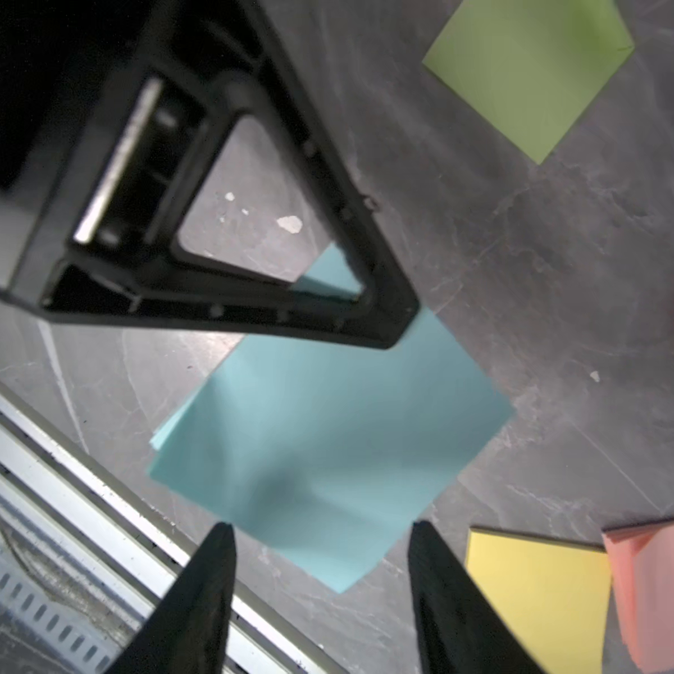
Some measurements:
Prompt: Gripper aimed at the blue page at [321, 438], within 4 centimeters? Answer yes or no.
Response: yes

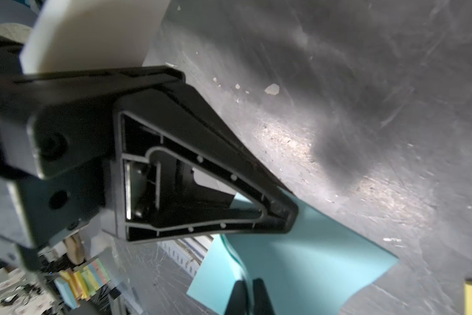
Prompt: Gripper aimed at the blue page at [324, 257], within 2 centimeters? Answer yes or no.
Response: no

